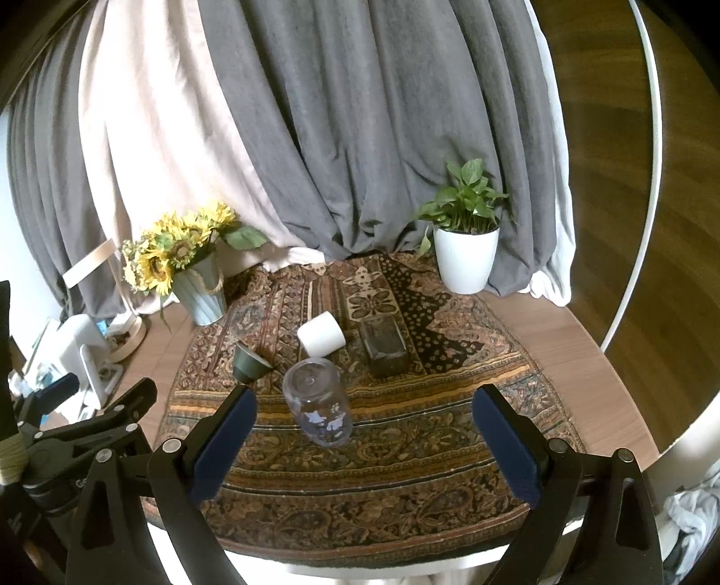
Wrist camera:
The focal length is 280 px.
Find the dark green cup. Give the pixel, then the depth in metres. (249, 361), 0.416 metres
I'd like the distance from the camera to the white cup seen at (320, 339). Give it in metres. 0.450 metres.
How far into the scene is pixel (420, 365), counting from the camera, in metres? 0.439 metres.
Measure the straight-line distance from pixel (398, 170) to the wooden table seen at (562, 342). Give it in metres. 0.473 metres.
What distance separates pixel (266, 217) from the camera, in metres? 0.626 metres.
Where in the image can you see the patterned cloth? (405, 455)
